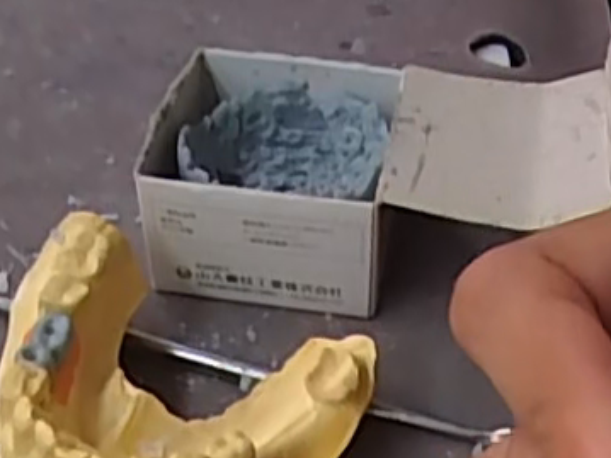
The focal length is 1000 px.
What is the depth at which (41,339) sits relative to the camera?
189mm

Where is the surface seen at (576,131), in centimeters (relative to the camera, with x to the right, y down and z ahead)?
(6.2, -2.2, 22.5)

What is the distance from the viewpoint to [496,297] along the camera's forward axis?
0.13m

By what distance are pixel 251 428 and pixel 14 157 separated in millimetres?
121

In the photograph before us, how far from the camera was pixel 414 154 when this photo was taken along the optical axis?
224 millimetres

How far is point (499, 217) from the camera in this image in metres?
0.21

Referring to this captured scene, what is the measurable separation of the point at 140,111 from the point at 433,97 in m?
0.10

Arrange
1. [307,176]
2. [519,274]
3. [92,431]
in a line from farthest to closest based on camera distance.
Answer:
[307,176]
[92,431]
[519,274]

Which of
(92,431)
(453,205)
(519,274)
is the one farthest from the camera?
(453,205)

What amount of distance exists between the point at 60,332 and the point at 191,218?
0.04 meters

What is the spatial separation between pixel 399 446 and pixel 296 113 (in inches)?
3.70

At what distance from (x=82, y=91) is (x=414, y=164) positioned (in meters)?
0.12

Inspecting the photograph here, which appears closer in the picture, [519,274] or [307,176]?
[519,274]

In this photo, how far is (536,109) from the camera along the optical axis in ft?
0.78

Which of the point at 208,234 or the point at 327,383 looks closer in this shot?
the point at 327,383

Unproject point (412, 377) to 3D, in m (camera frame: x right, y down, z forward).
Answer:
(0.024, 0.033, 0.223)

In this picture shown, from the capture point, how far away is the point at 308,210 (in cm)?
21.5

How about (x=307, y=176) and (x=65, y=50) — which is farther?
(x=65, y=50)

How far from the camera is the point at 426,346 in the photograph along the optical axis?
0.748 ft

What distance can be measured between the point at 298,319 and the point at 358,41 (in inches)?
4.80

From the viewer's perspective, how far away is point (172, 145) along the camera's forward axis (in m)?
0.23

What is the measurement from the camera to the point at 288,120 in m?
0.26

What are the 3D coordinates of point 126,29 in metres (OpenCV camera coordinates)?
(-0.058, -0.065, 0.328)
